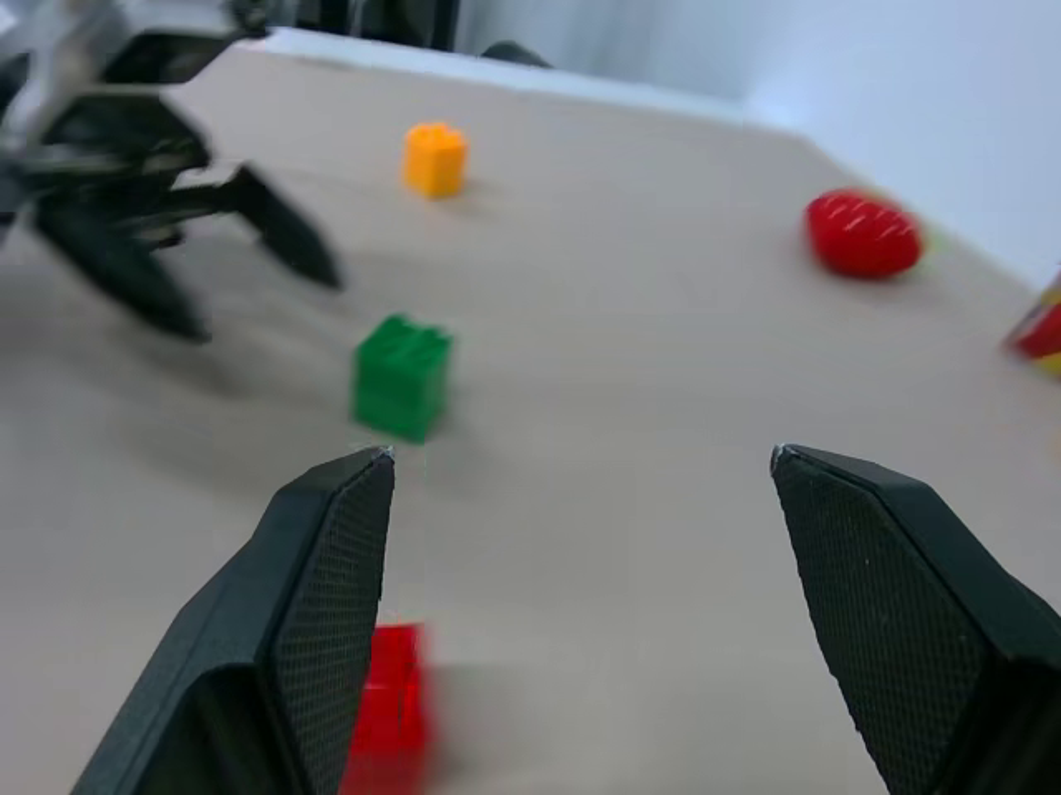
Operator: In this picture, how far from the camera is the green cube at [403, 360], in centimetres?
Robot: Around 24.6 cm
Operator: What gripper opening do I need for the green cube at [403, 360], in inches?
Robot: Around 1.5 in
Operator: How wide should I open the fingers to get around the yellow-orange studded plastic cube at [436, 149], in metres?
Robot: Around 0.038 m
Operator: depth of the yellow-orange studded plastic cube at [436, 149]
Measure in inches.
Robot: Around 16.6 in
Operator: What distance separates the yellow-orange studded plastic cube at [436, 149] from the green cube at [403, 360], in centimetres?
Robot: Around 22.9 cm
